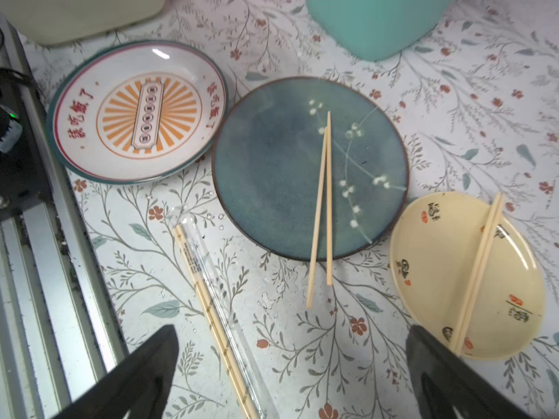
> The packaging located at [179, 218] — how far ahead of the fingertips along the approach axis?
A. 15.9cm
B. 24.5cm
A
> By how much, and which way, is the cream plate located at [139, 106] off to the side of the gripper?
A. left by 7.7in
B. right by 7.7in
A
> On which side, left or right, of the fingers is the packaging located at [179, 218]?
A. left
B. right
A
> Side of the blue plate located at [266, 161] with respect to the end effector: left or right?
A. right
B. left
B
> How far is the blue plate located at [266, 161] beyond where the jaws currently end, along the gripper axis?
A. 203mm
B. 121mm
A
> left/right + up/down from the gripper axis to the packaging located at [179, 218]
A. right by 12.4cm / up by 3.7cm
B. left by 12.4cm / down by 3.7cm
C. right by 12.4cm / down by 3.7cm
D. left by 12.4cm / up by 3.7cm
B
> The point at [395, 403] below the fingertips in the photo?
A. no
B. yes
B
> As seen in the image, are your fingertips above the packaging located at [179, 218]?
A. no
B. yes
A
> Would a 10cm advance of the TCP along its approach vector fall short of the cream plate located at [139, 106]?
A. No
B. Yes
B
